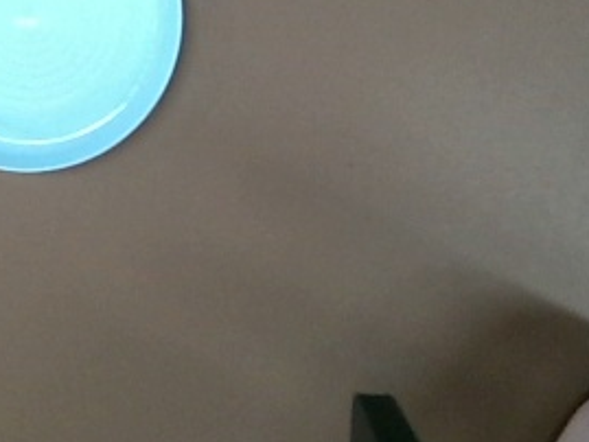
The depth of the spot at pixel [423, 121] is 54.6 cm.
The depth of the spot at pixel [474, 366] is 59.2 cm.
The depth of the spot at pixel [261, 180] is 53.9 cm.
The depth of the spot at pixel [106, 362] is 55.2 cm.
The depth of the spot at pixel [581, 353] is 60.1 cm.
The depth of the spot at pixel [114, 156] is 52.0 cm.
